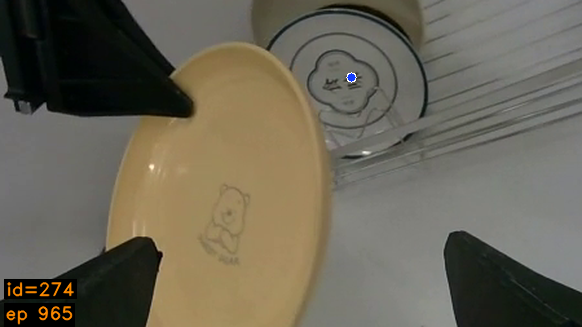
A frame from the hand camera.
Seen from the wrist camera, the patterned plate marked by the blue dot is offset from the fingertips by 42 millimeters right.
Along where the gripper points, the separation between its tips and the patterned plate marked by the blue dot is 348 millimeters.
